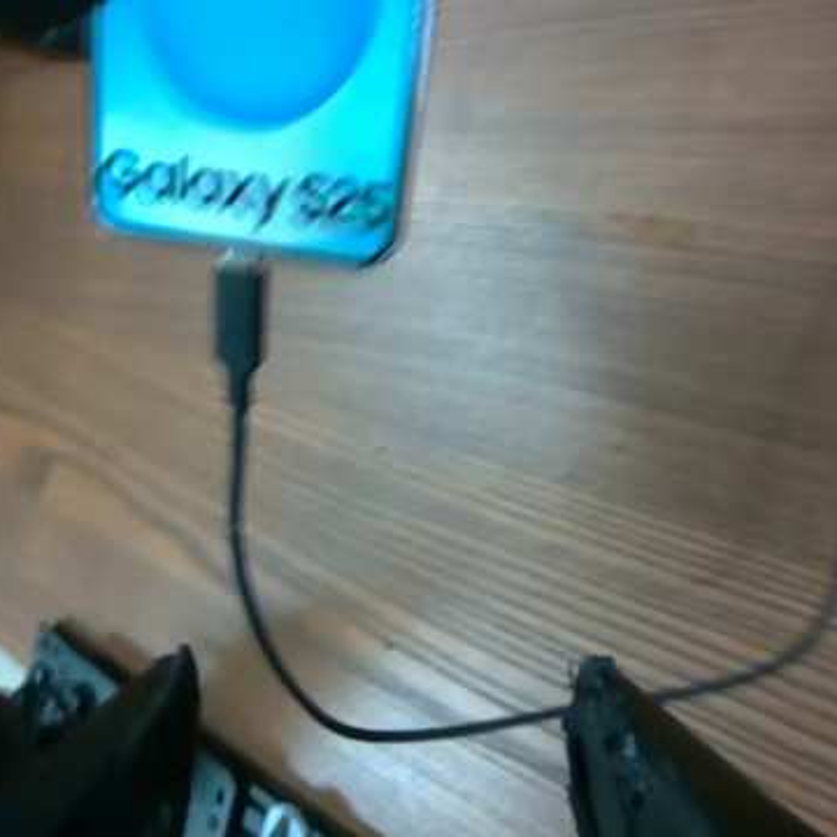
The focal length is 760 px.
Wrist-cam up/down from the gripper axis toward the phone: Up.
the phone lateral position vs fingertips: Left by 2.6 centimeters.
